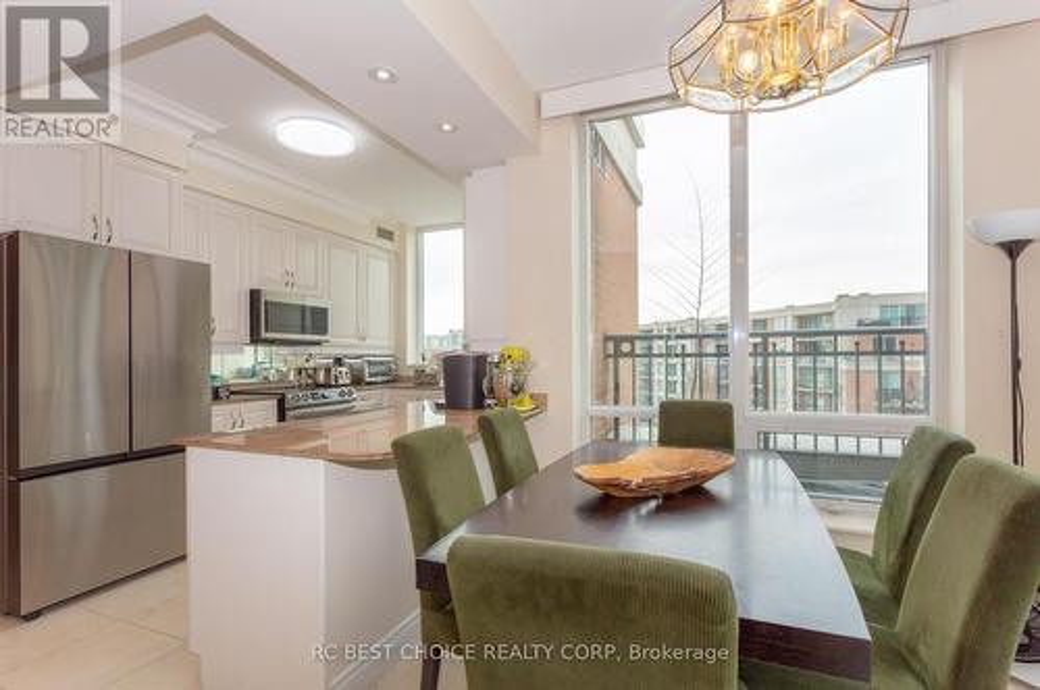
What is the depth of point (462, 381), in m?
3.020
